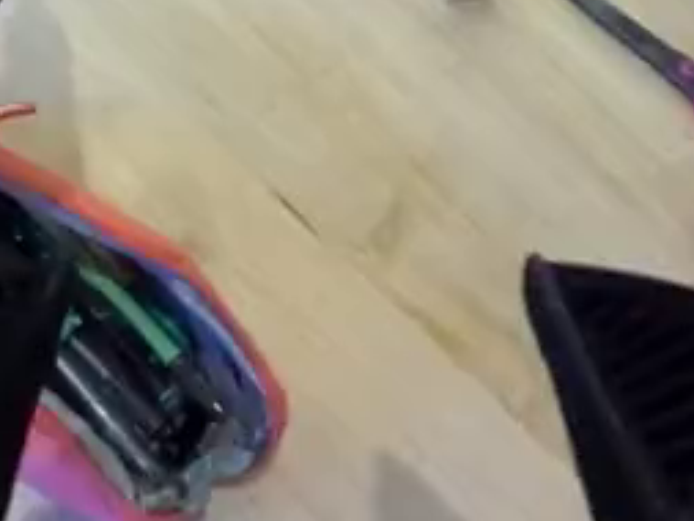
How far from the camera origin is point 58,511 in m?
0.432

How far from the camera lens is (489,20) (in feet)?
1.816

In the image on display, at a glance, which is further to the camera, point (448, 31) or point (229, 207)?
point (448, 31)

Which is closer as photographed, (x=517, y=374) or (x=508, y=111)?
(x=517, y=374)

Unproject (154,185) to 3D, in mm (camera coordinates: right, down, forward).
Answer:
(-94, -37, 482)

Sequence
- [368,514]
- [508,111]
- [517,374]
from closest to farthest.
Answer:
[368,514], [517,374], [508,111]

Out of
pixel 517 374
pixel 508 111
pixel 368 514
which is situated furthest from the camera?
pixel 508 111

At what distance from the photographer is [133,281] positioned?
17.26 inches

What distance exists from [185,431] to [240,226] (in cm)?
10.8

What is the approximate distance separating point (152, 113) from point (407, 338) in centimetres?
16.7

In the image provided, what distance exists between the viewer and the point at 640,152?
1.813ft

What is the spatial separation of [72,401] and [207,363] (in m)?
0.057

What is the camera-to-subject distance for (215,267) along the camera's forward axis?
47.8 centimetres

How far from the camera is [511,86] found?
54.5cm

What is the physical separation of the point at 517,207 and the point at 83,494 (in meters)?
0.265

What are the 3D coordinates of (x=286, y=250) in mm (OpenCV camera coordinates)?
(-30, -5, 489)

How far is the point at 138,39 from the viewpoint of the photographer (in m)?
0.501

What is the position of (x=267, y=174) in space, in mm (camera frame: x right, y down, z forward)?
(-40, -43, 497)

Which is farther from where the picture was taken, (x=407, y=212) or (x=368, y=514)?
(x=407, y=212)

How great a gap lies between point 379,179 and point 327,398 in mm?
115

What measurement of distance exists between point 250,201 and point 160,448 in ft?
0.432

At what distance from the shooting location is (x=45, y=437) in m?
0.375

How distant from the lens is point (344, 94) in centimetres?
52.0
